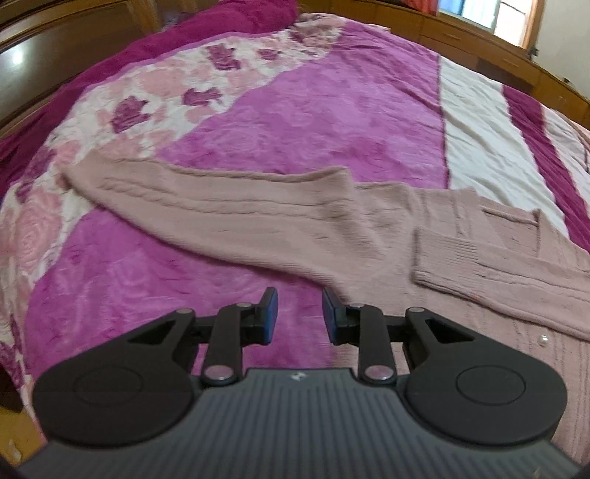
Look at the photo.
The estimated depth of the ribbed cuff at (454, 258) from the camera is 270 millimetres.
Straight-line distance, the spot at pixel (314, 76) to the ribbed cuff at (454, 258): 585 millimetres.
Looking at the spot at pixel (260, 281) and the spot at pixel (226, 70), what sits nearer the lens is the spot at pixel (260, 281).
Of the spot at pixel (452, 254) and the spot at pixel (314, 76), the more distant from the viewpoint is the spot at pixel (314, 76).
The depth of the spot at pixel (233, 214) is 284 millimetres.
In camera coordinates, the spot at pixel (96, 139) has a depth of 350 millimetres.
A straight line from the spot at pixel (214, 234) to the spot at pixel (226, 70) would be 568 millimetres long.
